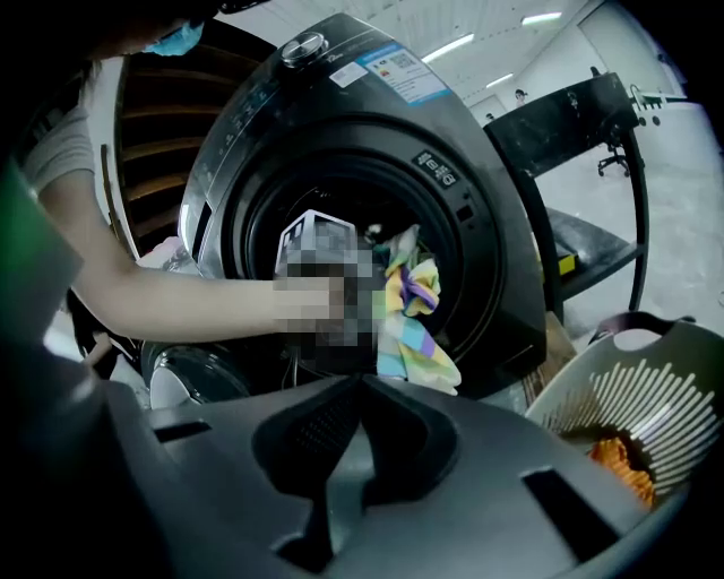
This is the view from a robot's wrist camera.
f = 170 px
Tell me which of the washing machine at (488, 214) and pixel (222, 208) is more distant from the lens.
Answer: pixel (222, 208)
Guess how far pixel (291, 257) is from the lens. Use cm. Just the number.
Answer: 18.6
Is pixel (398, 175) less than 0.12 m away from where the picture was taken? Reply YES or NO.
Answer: NO.
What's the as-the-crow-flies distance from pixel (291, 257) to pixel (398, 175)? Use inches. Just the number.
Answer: 6.4
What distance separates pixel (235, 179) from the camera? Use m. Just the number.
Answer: 0.197
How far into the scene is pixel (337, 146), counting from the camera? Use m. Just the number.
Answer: 0.175
